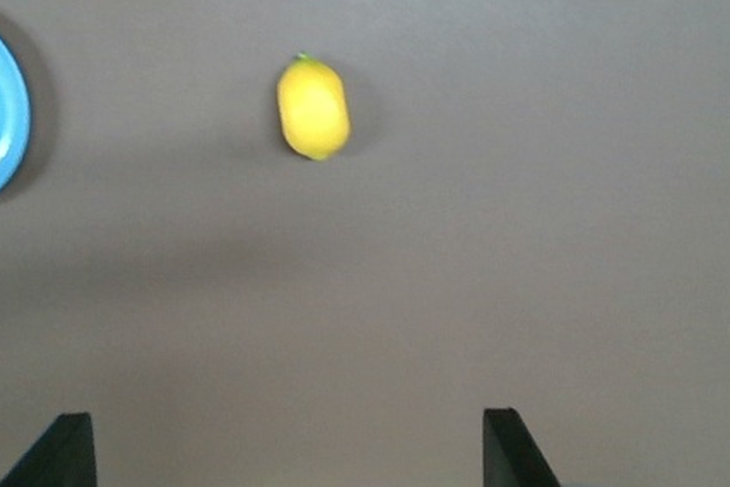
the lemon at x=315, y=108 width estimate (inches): 2.4
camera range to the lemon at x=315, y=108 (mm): 548
